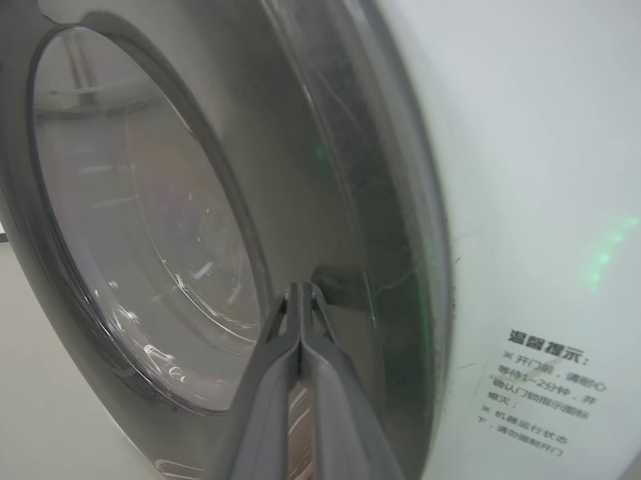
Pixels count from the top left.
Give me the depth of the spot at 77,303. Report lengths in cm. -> about 32cm
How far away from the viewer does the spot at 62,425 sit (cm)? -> about 58cm
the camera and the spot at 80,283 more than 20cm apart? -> yes
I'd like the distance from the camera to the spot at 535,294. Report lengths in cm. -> about 9cm
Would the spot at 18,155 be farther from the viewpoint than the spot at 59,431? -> no
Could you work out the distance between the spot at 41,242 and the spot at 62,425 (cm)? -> about 52cm
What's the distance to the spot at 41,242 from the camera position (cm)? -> about 29cm
